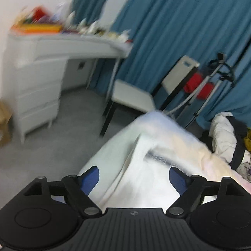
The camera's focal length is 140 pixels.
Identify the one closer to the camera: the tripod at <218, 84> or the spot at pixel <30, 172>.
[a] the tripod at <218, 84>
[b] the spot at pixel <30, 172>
b

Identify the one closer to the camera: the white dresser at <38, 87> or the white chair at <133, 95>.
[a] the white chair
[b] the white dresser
b

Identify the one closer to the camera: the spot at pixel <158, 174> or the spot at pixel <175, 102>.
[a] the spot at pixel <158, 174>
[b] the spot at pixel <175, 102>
a

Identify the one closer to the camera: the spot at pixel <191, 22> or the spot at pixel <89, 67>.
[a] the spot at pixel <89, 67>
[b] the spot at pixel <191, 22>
b

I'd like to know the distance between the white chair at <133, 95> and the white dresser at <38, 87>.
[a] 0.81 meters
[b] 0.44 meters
a

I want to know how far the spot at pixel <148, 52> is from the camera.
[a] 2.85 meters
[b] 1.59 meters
b

